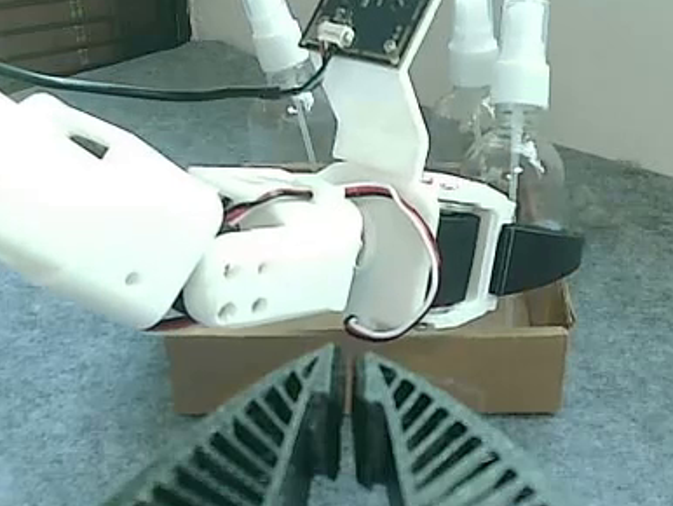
Q1. The point at (x=328, y=274) and the point at (x=541, y=246): how much farther off is the second one? Measure in centimeters. Format: JSON
A1. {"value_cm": 4}

Q2. In terms of distance to the camera, which is greater: the spot @ (x=480, y=376) or the point at (x=138, y=356)? Format: JSON
A2. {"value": "point at (x=138, y=356)"}

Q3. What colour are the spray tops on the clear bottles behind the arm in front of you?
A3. The spray tops are white.

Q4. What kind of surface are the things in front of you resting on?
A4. They are resting on a mottled blue-grey surface that looks like fabric or carpet.

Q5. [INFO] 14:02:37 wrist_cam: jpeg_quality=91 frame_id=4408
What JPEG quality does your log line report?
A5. A JPEG quality of 91

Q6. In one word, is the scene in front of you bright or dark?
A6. Bright

